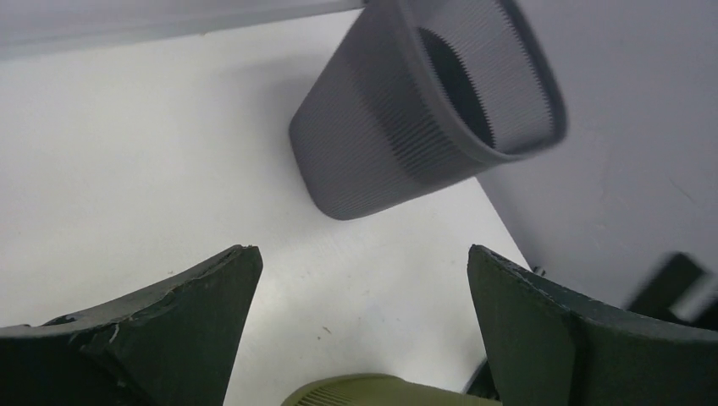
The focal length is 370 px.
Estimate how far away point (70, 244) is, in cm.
38.7
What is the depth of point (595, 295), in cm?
84.2
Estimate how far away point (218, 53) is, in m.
0.54
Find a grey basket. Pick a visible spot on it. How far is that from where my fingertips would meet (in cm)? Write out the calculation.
Where the fingertips would meet: pixel (359, 265), depth ≈ 14.9 cm
Grey basket: pixel (432, 105), depth ≈ 33.0 cm
Ahead = object depth − fingertip depth = 33.0 − 14.9 = 18.1 cm
Right of the fingertips ≈ 6.4 cm
Down from the fingertips ≈ -12.3 cm
Straight-line distance = √(ahead² + right² + down²) = √(18.1² + 6.4² + (-12.3)²) = 22.8 cm
